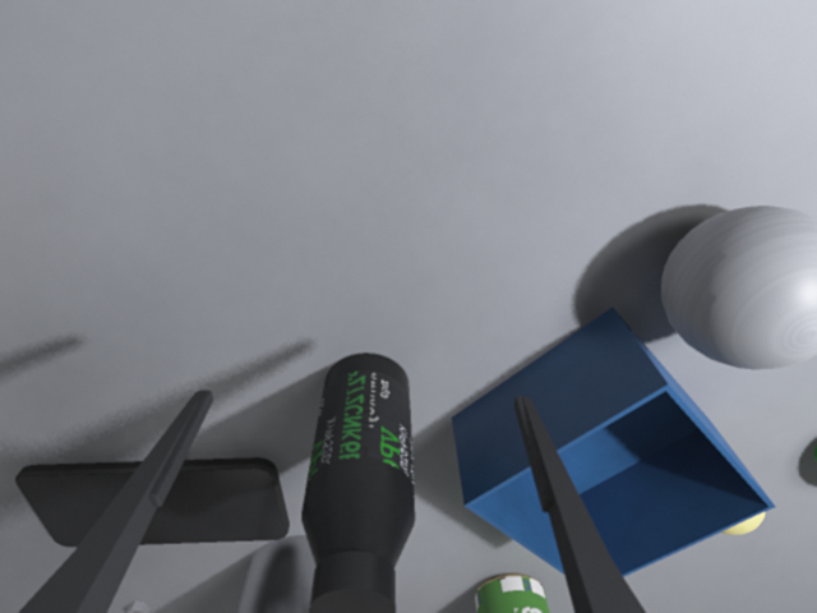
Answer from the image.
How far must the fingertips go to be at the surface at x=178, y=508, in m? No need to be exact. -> about 0.23 m
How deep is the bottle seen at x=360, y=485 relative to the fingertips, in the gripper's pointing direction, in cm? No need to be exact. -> about 1 cm
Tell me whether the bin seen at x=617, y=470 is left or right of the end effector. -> right
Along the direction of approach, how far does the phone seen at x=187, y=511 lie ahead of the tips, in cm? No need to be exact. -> about 8 cm
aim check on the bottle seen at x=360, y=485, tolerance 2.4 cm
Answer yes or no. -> no
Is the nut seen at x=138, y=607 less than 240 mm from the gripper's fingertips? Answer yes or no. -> no
